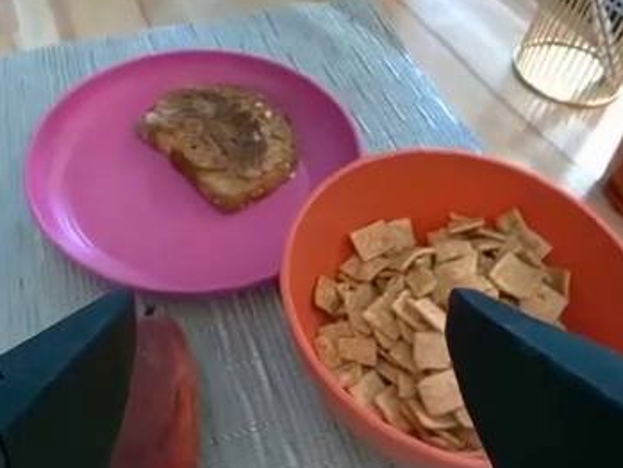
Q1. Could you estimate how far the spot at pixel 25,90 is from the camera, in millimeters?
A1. 396 millimeters.

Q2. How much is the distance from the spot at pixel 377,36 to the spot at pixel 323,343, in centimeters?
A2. 29.5 centimeters.

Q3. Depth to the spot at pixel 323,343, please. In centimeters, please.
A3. 27.2 centimeters.

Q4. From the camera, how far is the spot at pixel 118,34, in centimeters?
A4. 44.7 centimeters.

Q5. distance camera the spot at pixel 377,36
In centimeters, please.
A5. 47.3 centimeters.

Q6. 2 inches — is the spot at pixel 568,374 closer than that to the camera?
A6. No.

